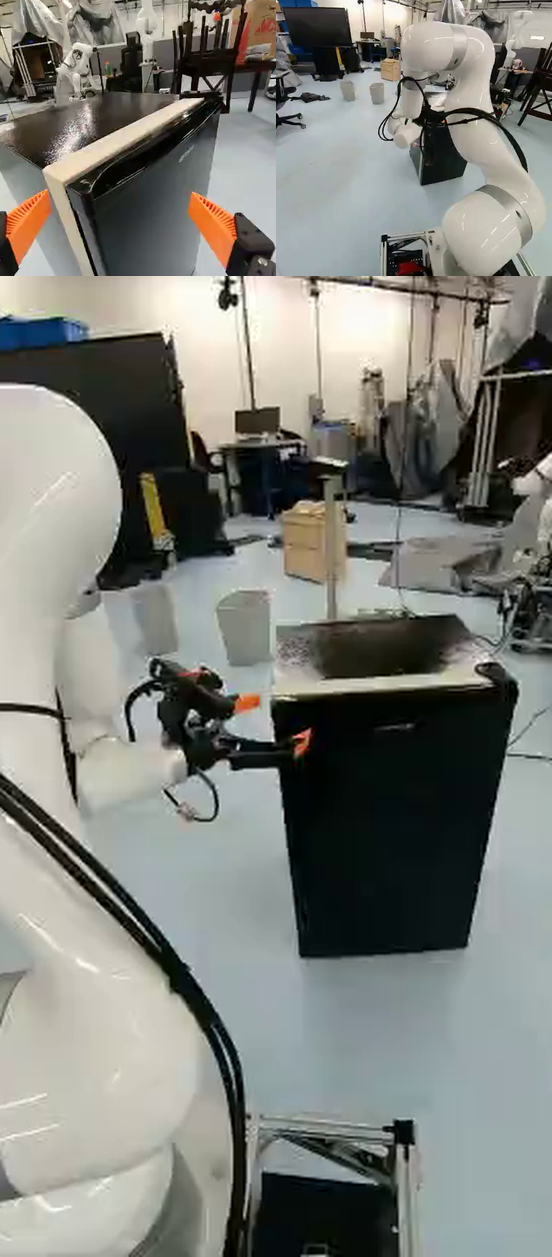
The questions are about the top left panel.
quick check: the surface at (x=189, y=41) or the door at (x=162, y=201) closer to cam? -> The door at (x=162, y=201) is closer to the camera.
quick check: the surface at (x=247, y=45) or the surface at (x=29, y=266) closer to cam? -> The surface at (x=29, y=266) is closer to the camera.
quick check: the surface at (x=129, y=241) or the surface at (x=29, y=60) closer to cam? -> The surface at (x=129, y=241) is closer to the camera.
quick check: the surface at (x=272, y=110) or the surface at (x=275, y=217) closer to cam? -> The surface at (x=275, y=217) is closer to the camera.
